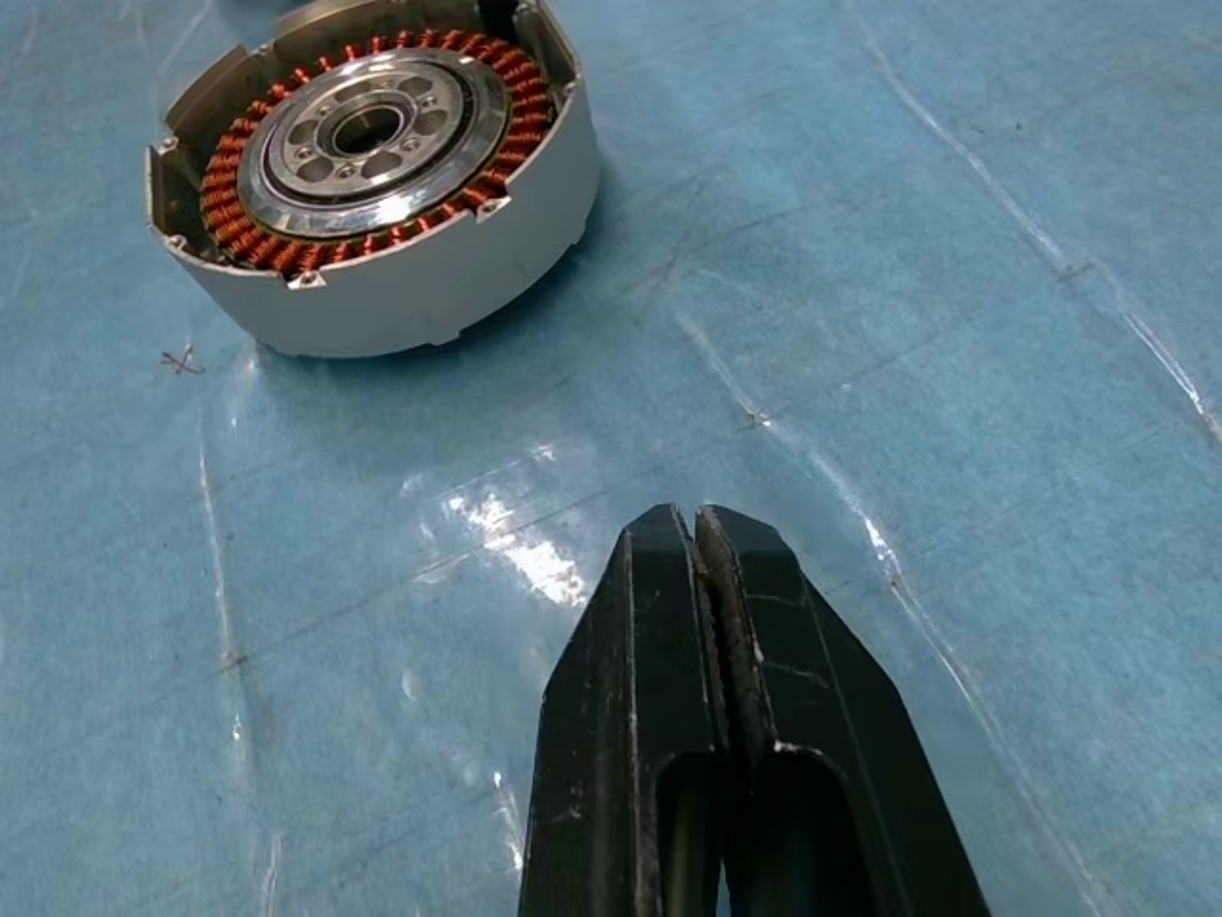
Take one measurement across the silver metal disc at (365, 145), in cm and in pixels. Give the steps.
Real span ≈ 6.0 cm
Edges: (244, 206), (499, 79)
Span in pixels = √((499 - 244)² + (206 - 79)²) = 285 px
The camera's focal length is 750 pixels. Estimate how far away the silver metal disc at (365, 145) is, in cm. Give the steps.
Distance from the camera = focal length × real span / span in pixels = 750 × 6.0 / 285 = 15.8 cm
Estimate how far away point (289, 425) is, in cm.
16.3
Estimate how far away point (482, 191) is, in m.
0.147
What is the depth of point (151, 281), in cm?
19.4
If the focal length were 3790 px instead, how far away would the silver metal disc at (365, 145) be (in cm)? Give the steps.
Distance from the camera = focal length × real span / span in pixels = 3790 × 6.0 / 285 = 79.8 cm
